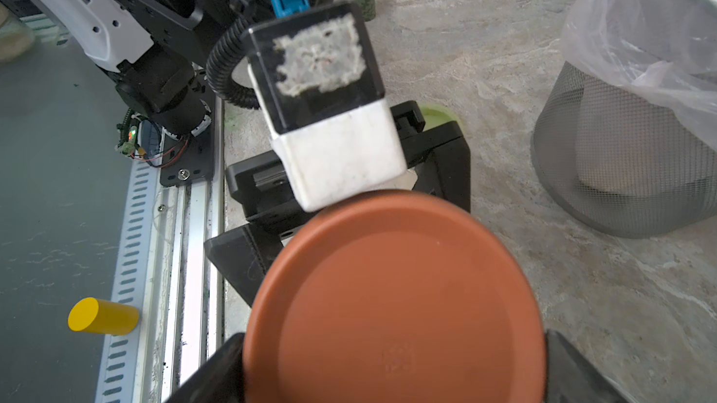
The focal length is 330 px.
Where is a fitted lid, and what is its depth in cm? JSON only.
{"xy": [396, 332], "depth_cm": 8.6}
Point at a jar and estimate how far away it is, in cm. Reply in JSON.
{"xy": [3, 28], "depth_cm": 57.9}
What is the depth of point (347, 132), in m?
0.084
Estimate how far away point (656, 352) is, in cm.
35.4
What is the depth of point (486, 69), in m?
0.557
